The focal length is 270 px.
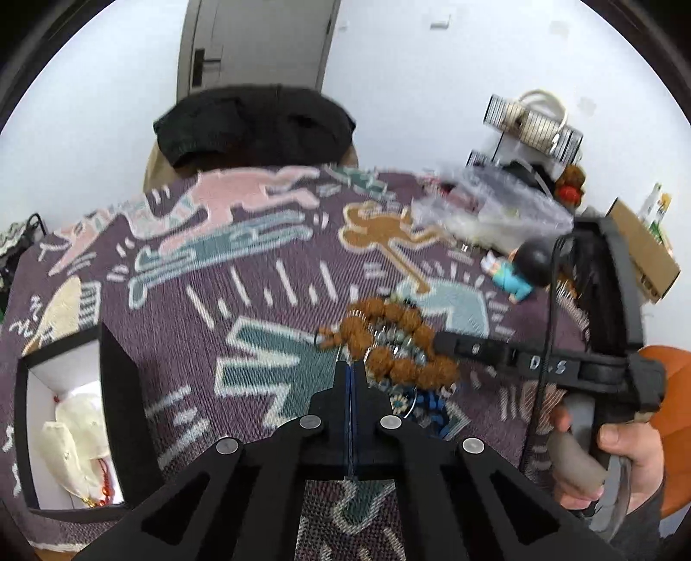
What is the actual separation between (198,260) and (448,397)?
27.6 centimetres

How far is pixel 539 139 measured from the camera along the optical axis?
0.467 meters

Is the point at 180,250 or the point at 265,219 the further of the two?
the point at 265,219

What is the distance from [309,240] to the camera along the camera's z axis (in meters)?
0.304

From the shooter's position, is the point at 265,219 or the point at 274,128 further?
the point at 274,128

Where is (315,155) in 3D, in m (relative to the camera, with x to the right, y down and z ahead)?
(-0.071, -0.319, 0.523)

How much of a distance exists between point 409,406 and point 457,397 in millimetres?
53

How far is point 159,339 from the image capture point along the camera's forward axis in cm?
18.0

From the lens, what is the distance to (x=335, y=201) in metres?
0.384

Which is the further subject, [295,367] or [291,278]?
[291,278]

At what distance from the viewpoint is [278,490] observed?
0.051 metres

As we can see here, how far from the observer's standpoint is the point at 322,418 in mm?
85

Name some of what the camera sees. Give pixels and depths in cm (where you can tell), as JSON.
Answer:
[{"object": "black garment", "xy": [255, 125], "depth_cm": 47.4}, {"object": "black box", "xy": [65, 410]}, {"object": "patterned purple cloth", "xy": [259, 389], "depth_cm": 17.5}, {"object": "cardboard box", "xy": [644, 250]}]

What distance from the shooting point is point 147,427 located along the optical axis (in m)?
0.129

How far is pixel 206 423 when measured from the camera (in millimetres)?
148

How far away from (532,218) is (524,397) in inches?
11.17

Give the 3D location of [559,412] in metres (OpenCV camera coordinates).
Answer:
(0.146, 0.078, 0.129)

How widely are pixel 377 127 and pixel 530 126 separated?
30.87 inches
